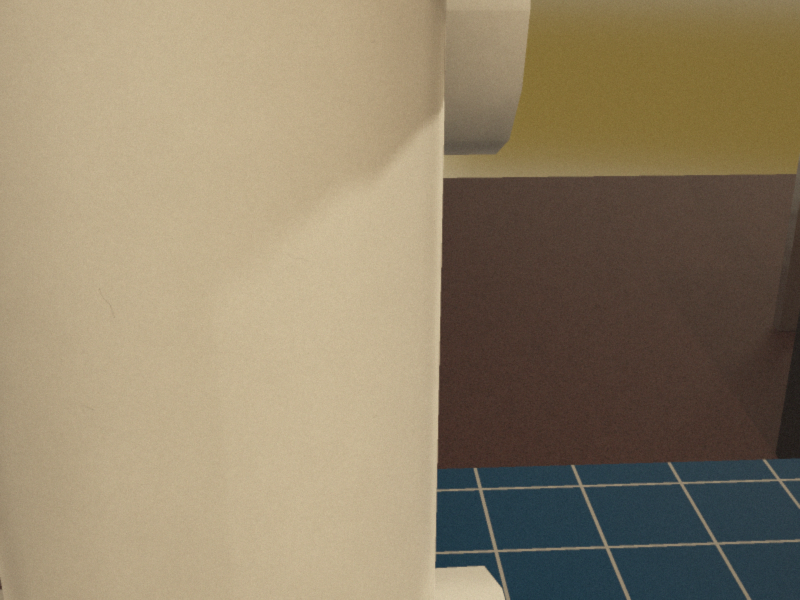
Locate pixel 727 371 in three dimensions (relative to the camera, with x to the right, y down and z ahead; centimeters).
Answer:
(88.8, 19.4, 278.0)

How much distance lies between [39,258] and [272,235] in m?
0.031

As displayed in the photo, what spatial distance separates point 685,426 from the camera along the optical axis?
8.194ft

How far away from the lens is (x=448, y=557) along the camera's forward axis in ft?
1.488

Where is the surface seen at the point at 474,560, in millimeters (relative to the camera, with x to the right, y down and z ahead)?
(33, 115, 452)

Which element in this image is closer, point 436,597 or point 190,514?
point 190,514

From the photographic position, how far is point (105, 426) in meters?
0.140

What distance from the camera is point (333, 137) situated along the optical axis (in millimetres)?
133

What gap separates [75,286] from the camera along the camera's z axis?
0.133 m

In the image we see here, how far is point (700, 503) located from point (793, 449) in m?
1.941

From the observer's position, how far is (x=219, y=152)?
0.127 metres

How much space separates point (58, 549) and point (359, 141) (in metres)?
0.076

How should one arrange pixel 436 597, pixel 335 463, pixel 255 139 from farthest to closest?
pixel 436 597
pixel 335 463
pixel 255 139

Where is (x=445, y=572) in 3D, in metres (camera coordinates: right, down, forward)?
(0.010, 0.061, 0.230)

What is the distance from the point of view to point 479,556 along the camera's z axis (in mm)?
454

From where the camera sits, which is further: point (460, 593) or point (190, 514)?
point (460, 593)

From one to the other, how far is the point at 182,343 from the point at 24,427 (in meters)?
0.030

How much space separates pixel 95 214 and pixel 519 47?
0.569 feet

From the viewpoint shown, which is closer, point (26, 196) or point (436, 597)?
point (26, 196)

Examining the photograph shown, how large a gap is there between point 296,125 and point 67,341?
0.139 feet

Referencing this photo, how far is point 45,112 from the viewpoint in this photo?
0.126 metres

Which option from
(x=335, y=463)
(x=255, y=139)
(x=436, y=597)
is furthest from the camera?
(x=436, y=597)

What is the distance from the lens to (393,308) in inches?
5.95
